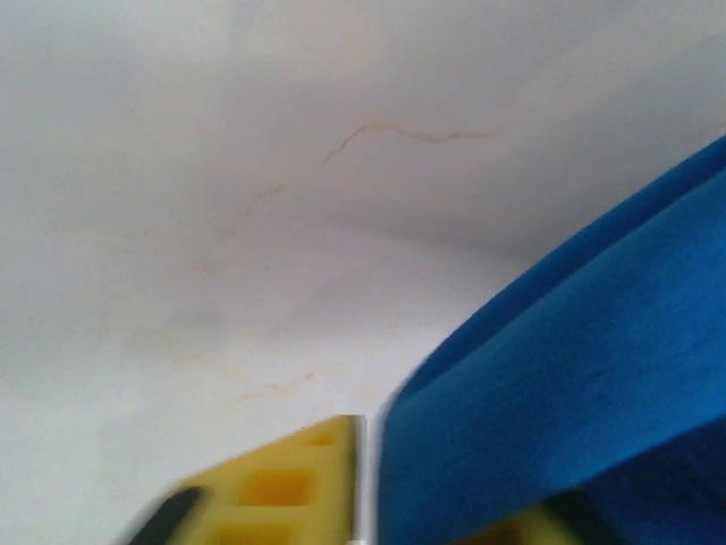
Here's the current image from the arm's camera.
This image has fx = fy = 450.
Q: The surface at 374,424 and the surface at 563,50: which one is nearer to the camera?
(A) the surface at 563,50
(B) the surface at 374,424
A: B
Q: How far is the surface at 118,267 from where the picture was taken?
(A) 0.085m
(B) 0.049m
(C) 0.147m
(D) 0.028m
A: C
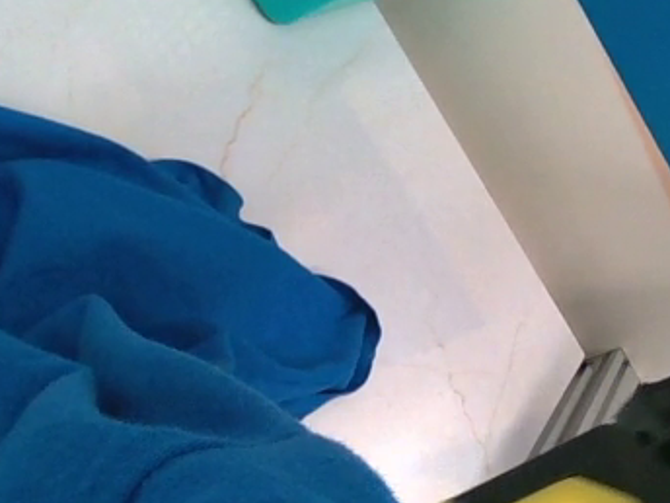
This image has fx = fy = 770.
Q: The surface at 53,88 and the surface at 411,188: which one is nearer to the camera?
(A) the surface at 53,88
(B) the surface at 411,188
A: A
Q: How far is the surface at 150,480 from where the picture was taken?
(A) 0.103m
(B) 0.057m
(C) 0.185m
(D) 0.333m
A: A
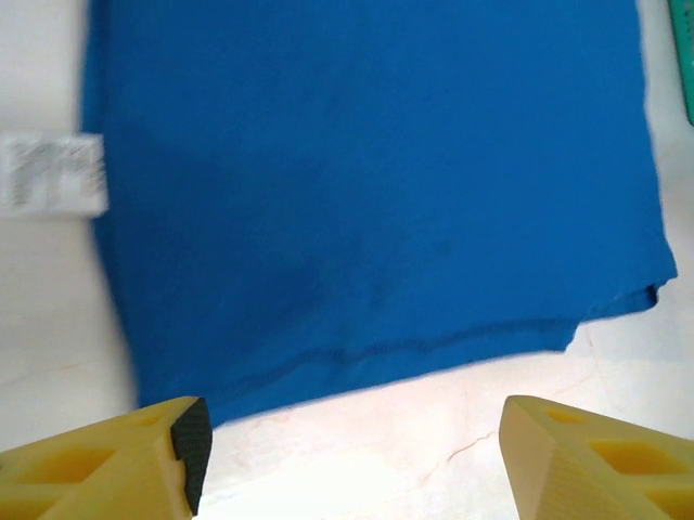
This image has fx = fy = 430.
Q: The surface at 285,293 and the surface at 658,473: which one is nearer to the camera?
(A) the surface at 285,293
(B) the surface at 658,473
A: B
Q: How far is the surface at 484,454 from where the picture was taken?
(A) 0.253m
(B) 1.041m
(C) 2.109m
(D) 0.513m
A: A
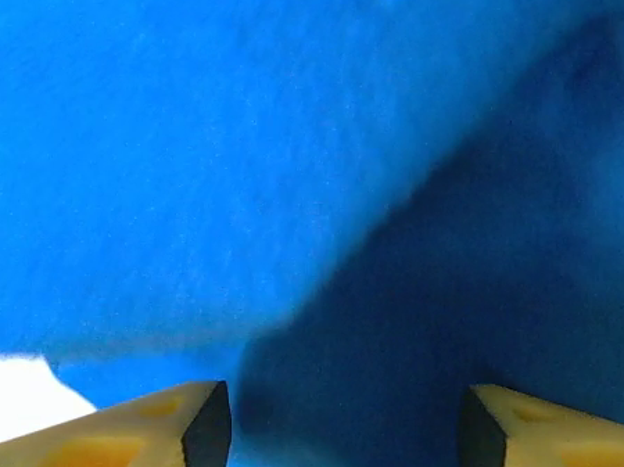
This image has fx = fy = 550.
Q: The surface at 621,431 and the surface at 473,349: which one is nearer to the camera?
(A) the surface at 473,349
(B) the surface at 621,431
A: B
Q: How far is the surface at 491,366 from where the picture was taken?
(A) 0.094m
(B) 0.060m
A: A
